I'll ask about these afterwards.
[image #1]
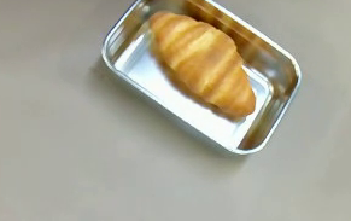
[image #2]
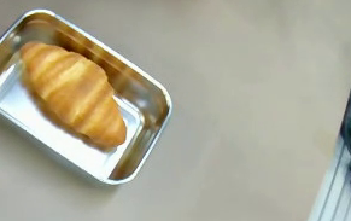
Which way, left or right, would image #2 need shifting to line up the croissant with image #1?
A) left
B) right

B) right

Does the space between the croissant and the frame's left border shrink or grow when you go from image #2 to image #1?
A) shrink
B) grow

B) grow

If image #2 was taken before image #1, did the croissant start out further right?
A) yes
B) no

B) no

